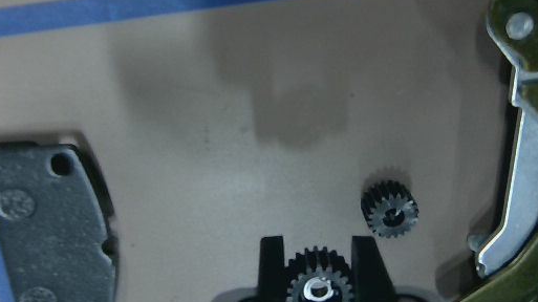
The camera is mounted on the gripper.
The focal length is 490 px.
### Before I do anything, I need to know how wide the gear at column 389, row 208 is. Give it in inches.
Something like 0.8 inches.

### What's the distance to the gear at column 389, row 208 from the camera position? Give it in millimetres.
I'd estimate 196 millimetres.

